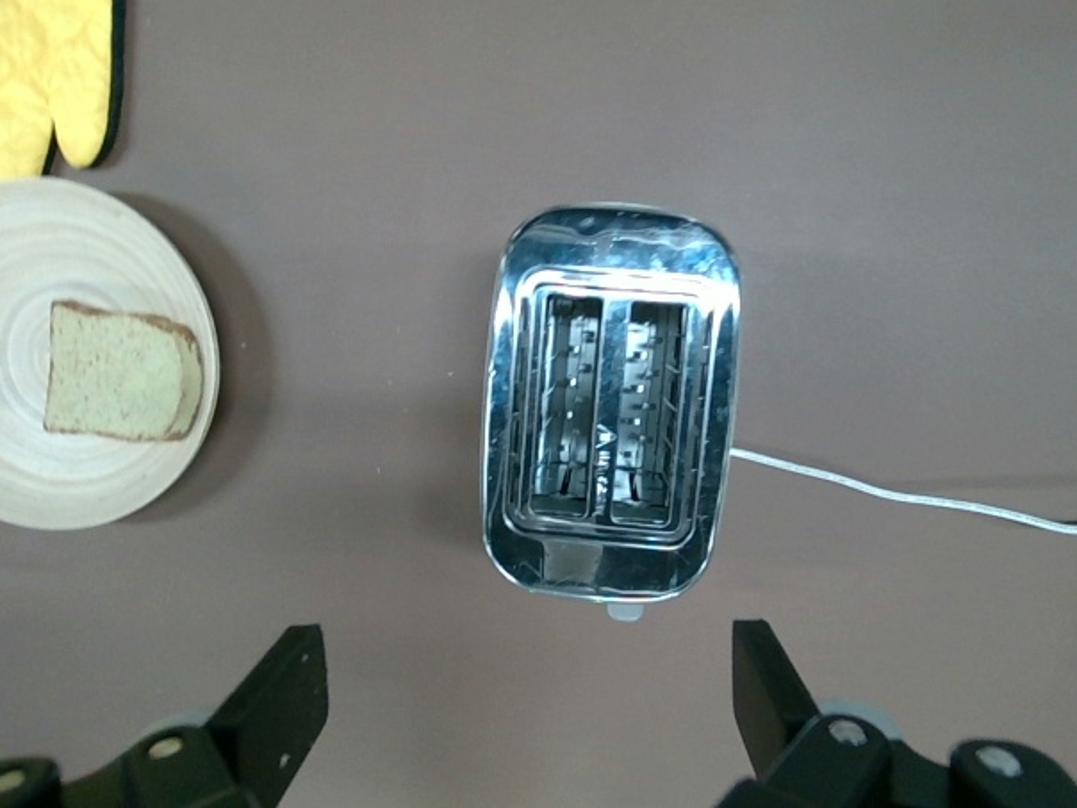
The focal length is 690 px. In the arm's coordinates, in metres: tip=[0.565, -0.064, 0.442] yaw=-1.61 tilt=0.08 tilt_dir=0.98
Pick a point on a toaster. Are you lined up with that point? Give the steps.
Toaster: at (616, 416)
Where the gripper would land: (586, 437)
Gap right in the picture ≈ 0.020 m
Gap up in the picture ≈ 0.019 m
Picture right, in the arm's axes = (cos(yaw), sin(yaw)) = (cos(-1.61), sin(-1.61)) = (-0.039, -0.999)
Picture up, in the arm's axes = (-sin(yaw), cos(yaw)) = (0.999, -0.039)
Move = gap right × picture right + gap up × picture up = 0.020 × (-0.039, -0.999) + 0.019 × (0.999, -0.039) = (0.018, -0.021) m
Target = tip + move = (0.565, -0.064) + (0.018, -0.021) = (0.583, -0.085) m
Length of the move = √(0.018² + (-0.021)²) = 0.028 m
Lined up (within 0.02 m)? 0.028 ≥ 0.02, so no
